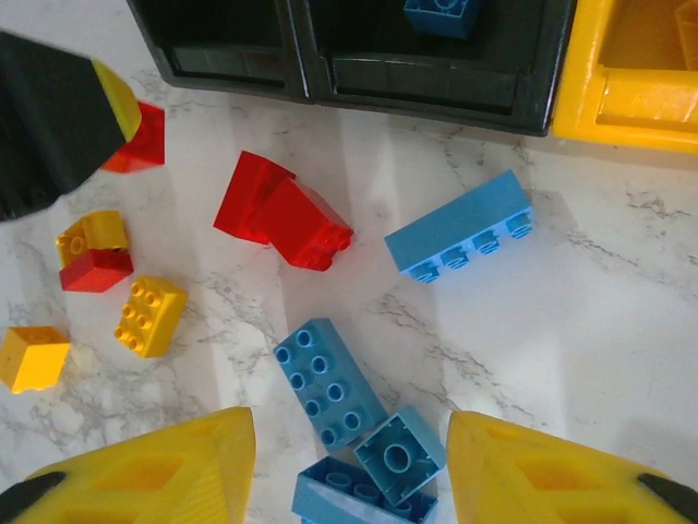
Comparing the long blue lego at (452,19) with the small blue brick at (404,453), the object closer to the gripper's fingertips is the small blue brick.
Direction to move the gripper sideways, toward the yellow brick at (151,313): left.
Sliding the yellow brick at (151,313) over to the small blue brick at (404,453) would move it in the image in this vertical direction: down.
